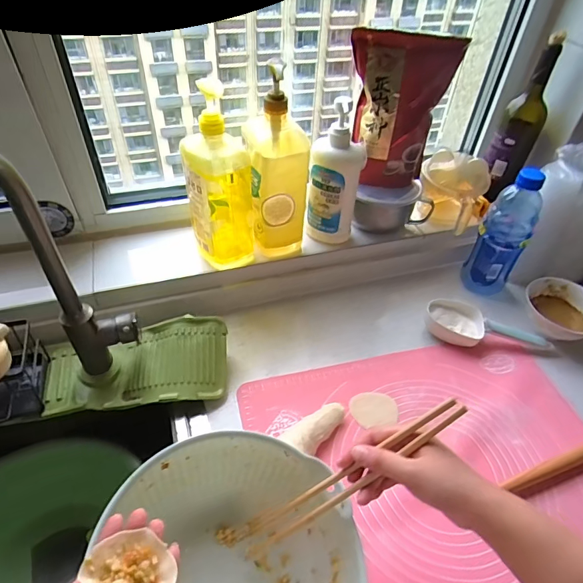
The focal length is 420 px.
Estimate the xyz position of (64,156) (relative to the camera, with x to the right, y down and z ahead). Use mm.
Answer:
(-348, -207, 648)

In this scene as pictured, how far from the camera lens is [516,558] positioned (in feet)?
1.11

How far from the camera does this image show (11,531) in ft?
2.11

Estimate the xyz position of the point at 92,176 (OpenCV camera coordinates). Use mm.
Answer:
(-327, -190, 695)

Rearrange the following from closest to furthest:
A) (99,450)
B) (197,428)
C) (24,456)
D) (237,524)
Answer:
1. (237,524)
2. (197,428)
3. (24,456)
4. (99,450)

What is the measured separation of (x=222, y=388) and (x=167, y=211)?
376mm

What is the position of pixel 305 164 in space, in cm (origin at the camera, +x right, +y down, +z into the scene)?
(2.2, -19.3, 63.9)

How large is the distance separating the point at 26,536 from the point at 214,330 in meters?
0.44

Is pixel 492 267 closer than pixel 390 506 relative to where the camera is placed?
No

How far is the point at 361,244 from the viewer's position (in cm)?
81.7

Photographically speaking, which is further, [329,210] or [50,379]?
[329,210]

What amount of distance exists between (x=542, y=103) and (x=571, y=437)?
0.57 meters

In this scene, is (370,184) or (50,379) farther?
(370,184)

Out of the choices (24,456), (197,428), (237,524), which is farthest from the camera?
(24,456)

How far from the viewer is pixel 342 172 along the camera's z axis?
68.7cm

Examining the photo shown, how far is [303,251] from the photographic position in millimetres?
800

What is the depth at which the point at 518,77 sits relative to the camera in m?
0.78

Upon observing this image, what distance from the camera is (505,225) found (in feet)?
2.43

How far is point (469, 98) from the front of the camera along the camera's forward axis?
0.96 meters

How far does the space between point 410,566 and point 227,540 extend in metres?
0.22

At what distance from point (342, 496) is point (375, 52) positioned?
618 millimetres

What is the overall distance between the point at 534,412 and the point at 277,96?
0.61 metres

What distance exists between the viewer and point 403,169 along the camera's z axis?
0.74m
